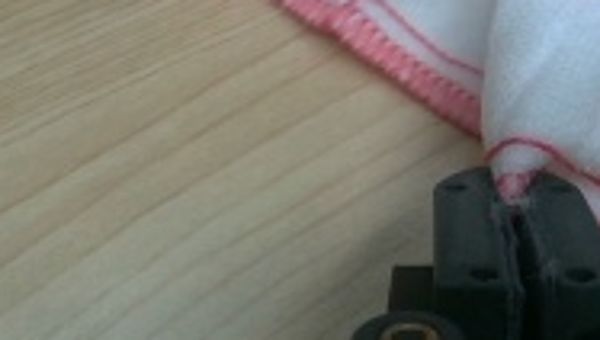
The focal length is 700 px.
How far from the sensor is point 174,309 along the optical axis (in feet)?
0.373

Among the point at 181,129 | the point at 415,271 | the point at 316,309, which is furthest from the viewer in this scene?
the point at 181,129

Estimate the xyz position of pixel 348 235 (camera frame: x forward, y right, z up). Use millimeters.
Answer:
(117, 8, -11)

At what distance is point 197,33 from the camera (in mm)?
142

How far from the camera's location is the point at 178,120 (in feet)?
0.434

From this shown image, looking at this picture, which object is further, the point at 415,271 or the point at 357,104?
the point at 357,104

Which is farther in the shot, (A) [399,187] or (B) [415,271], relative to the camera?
(A) [399,187]

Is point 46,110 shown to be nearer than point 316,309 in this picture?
No

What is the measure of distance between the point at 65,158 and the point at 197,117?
0.076 feet

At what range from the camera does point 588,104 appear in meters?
0.099

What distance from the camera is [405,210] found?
118 mm

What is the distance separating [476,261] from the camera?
3.03 inches

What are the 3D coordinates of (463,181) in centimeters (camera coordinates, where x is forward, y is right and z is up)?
(9.7, 2.3, -0.2)

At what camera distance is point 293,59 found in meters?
0.137

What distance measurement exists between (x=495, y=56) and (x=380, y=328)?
0.054 m

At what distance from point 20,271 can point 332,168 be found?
5.2 centimetres

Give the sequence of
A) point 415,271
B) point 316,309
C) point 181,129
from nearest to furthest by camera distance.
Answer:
1. point 415,271
2. point 316,309
3. point 181,129

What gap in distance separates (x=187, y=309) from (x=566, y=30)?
0.074m

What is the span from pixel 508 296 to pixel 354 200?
5.0 centimetres

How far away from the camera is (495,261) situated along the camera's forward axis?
77mm

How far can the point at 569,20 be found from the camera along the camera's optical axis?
0.349 ft

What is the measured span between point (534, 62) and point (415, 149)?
0.029 m

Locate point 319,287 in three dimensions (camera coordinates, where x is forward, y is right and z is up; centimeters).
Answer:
(11.3, 0.3, -1.9)
